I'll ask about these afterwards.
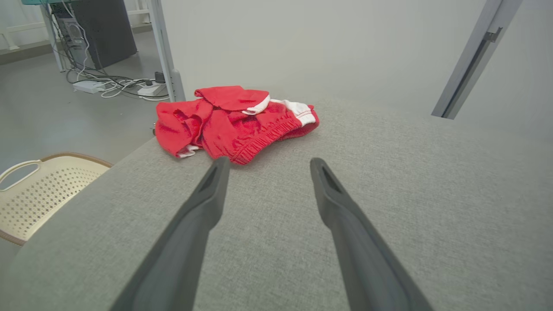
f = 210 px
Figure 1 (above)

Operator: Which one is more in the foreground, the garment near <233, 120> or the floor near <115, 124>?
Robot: The garment
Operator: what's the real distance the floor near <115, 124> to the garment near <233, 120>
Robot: 1201mm
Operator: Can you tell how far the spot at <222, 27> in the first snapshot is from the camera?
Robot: 736mm
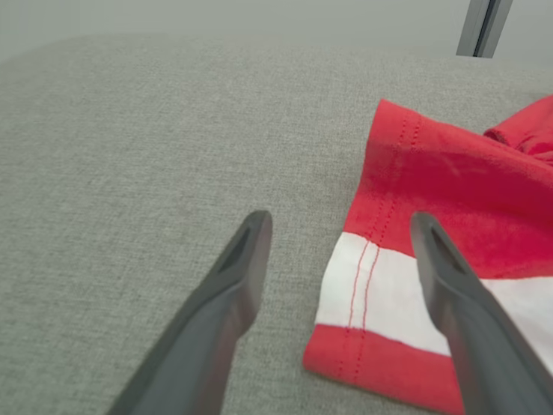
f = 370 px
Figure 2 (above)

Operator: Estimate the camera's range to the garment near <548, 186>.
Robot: 121mm
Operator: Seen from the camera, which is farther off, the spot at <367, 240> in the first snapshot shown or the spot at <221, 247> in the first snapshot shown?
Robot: The spot at <221, 247> in the first snapshot shown
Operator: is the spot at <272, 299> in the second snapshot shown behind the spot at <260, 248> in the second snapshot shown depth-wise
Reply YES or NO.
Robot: YES
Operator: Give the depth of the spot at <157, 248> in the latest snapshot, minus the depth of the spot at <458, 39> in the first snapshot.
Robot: -343mm
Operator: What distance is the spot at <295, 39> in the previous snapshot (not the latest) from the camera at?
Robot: 668mm
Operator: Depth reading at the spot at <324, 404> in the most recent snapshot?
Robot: 121mm
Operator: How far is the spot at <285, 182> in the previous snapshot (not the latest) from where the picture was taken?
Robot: 226mm
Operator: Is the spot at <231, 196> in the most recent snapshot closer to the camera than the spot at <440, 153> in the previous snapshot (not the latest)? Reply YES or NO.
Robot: YES
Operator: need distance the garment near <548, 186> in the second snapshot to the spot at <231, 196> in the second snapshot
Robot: 141mm
